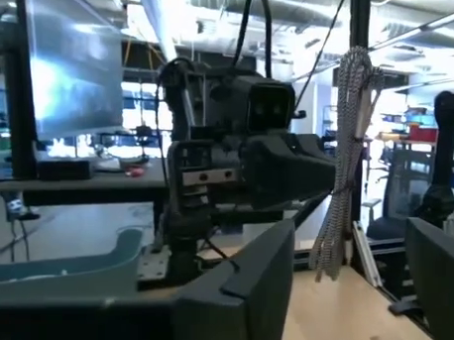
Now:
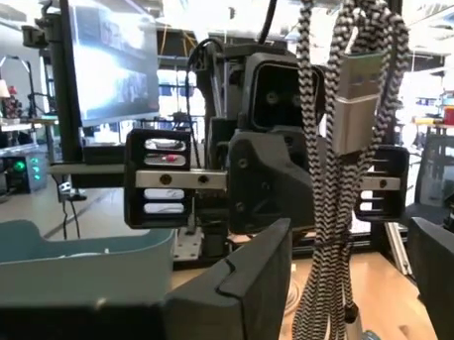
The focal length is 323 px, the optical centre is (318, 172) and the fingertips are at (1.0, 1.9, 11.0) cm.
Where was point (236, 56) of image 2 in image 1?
[215, 76]
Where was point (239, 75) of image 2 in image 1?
[214, 92]
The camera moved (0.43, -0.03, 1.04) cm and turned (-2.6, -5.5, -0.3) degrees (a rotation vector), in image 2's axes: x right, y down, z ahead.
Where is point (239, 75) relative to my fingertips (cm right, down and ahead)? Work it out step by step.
In image 1: (214, 92)
Lens distortion: small
Corrected for the turn = (214, 92) rotated by (2.6, 5.5, 0.3) degrees = (247, 78)
Disparity in x = 247 − 239 = 8 px, too small to triangulate
Depth by eye ≈ 26.5 cm
Right of the camera = (x − centre x) × depth / focal length = (239 − 318) × 26.5 / 323 = -6.5 cm
Down from the camera = (y − centre y) × depth / focal length = (75 − 172) × 26.5 / 323 = -8.0 cm
Offset = (right, down, depth) − fingertips = (-6.5, -8.0, 26.5) − (1.0, 1.9, 11.0) = (-7.5, -9.9, 15.5) cm
Is that point where the fingertips would close? no
